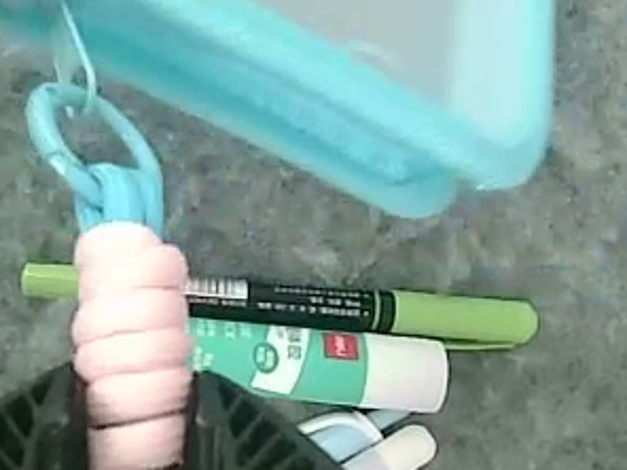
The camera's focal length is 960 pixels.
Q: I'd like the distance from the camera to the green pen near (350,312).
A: 268 millimeters
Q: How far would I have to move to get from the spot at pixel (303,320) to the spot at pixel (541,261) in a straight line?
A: 74 millimeters
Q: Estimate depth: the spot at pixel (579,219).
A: 293 millimeters
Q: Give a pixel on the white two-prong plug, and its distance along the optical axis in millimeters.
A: I don't see the white two-prong plug anywhere in the frame.
